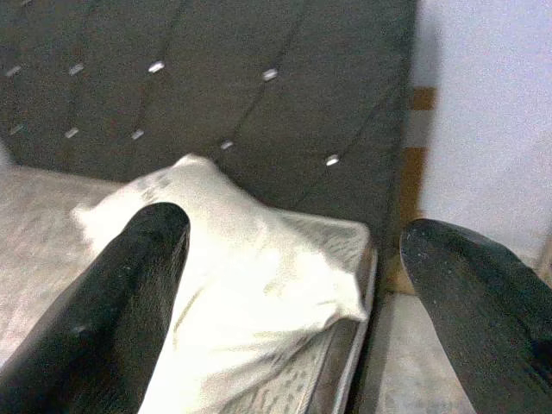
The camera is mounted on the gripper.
<question>How much distance separates the camera from the pillow located at (233, 275)? No need to be exact.</question>
<answer>Roughly 48 cm.</answer>
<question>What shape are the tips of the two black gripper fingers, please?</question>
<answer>Rounded</answer>
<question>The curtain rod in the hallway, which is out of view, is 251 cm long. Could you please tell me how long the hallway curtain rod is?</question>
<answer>251 cm</answer>
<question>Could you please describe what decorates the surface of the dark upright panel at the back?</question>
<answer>Shiny button-like studs</answer>
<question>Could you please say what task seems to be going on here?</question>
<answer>Arranging a pillow on a bed</answer>
